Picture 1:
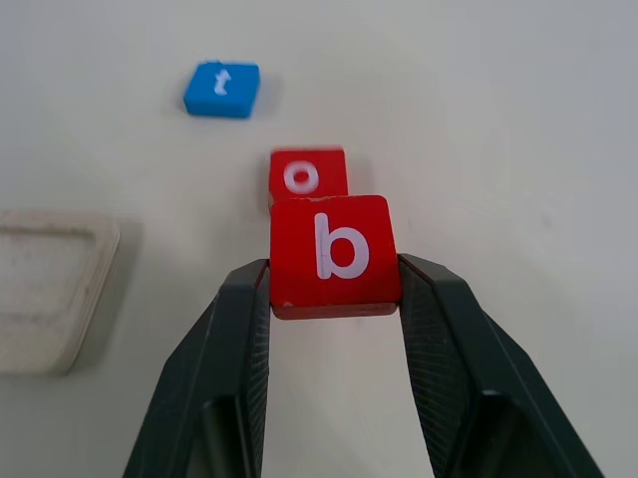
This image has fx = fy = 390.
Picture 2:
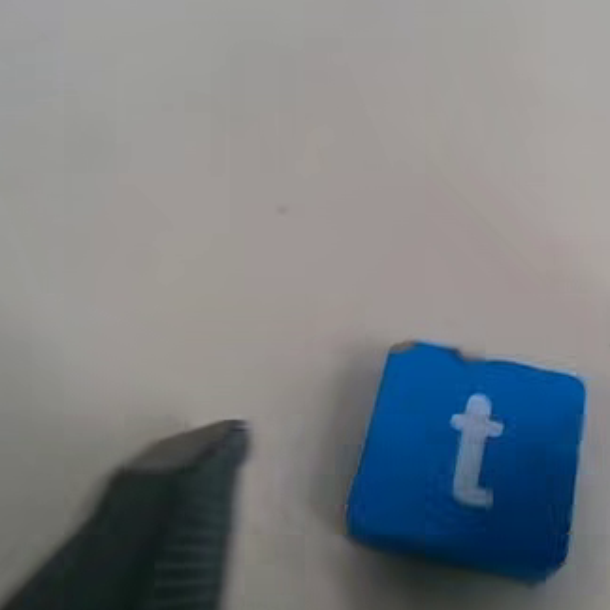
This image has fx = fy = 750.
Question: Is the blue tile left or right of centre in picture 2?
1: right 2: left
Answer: 1

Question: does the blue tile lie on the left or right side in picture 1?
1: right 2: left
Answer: 2

